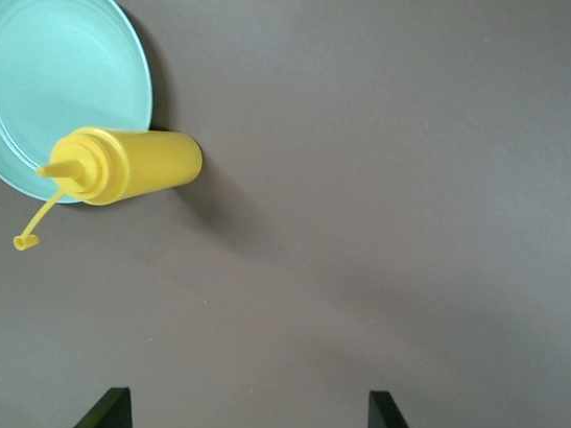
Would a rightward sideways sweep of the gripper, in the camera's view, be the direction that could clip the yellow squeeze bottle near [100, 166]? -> No.
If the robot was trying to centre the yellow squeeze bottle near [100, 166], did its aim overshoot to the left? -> No.
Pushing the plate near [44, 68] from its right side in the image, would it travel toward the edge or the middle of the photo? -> The edge.
